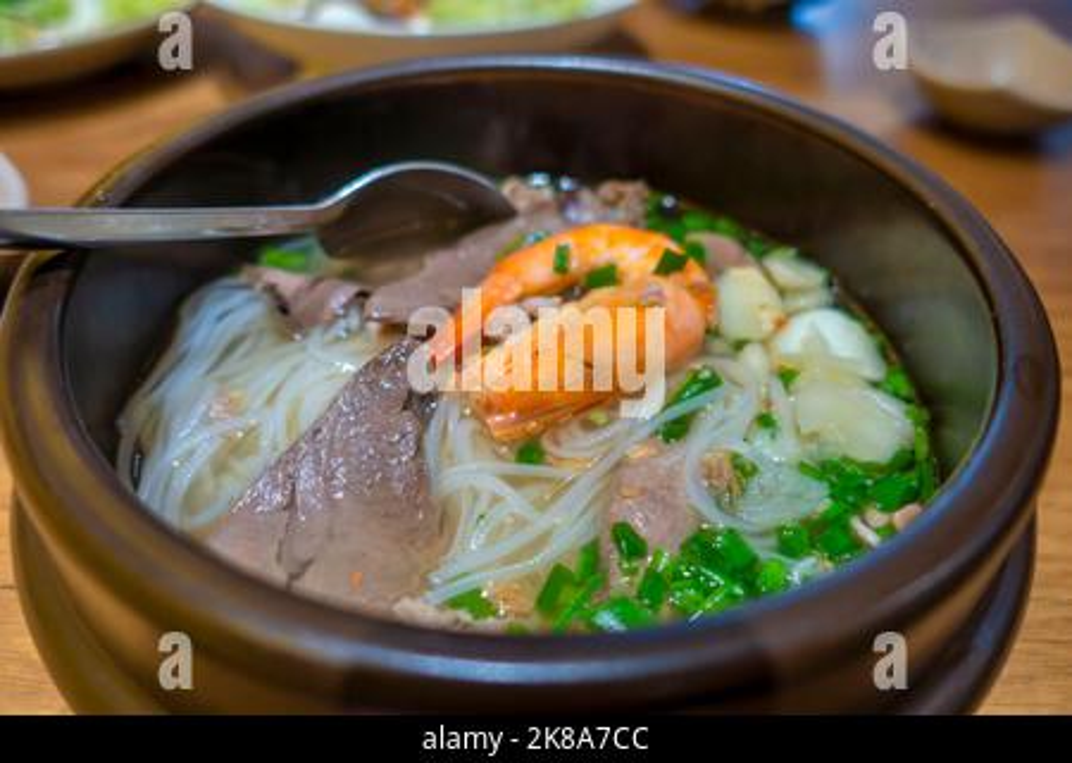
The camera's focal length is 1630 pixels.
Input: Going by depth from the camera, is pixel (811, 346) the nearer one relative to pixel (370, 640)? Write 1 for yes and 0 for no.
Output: 0
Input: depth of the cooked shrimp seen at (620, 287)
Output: Approximately 28.0 cm
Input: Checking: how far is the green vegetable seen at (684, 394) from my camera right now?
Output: Approximately 27.0 cm
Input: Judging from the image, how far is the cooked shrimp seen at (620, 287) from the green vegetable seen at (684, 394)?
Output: Approximately 2.3 cm
